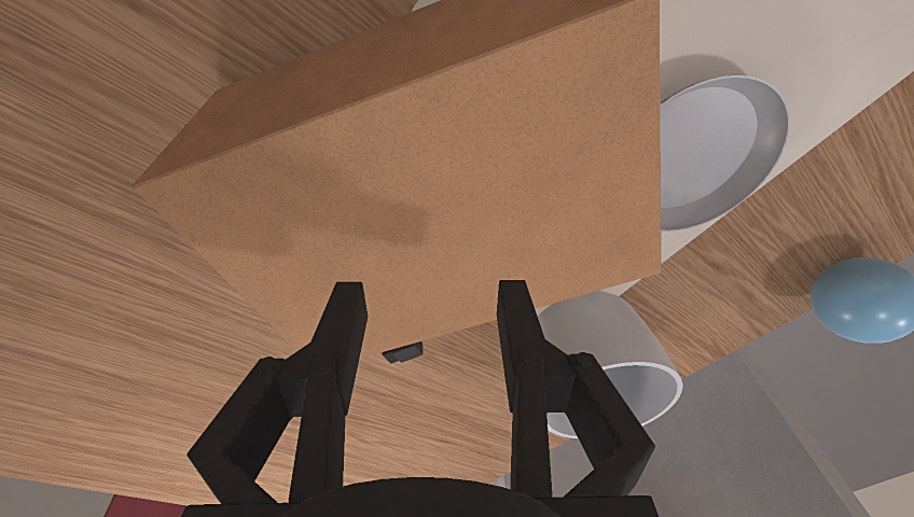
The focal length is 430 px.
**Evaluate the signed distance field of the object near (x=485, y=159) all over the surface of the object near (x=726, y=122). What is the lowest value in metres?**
0.005

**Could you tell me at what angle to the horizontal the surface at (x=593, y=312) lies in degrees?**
82

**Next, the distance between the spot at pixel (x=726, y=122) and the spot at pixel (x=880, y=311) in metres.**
0.194

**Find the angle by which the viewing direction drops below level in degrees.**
48

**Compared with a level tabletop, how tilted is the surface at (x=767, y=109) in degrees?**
48

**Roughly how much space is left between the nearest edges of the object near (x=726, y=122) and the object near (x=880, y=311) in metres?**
0.128

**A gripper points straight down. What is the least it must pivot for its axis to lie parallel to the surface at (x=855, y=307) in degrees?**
26

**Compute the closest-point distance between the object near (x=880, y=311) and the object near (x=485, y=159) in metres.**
0.220

